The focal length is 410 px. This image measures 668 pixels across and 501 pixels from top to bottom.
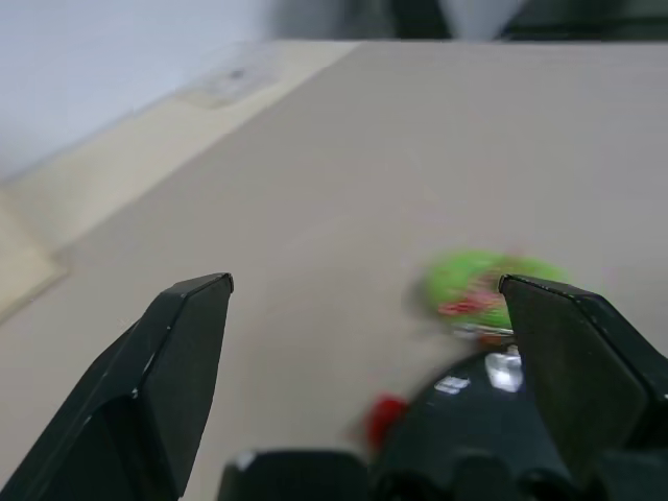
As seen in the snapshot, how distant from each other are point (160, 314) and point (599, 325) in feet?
0.248

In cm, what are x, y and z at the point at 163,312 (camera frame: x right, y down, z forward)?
(-3.0, 1.0, 7.2)

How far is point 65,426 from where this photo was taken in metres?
0.056

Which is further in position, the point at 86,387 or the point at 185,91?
the point at 185,91

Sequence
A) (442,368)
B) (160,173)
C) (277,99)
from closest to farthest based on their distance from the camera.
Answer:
(442,368), (160,173), (277,99)

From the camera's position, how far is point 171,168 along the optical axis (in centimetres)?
42.9

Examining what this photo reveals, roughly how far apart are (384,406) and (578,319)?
129 millimetres

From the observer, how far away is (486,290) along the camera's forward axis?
22.1cm

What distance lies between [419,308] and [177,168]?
12.12 inches

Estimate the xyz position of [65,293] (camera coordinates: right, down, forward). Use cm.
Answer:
(-19.7, 3.0, 30.3)

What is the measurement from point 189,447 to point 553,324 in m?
0.072

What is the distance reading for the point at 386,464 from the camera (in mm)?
164

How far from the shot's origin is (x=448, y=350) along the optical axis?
8.31 inches

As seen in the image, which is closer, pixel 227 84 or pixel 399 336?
pixel 399 336

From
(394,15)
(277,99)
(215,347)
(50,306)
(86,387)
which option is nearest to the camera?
(86,387)

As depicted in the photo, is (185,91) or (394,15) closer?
(185,91)

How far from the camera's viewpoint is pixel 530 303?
0.299 ft

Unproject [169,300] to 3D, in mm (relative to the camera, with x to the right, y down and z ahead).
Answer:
(-30, 9, 76)

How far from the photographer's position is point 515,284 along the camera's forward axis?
99 millimetres

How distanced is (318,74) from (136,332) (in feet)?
1.887

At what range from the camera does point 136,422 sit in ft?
0.196

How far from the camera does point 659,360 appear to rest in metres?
0.063
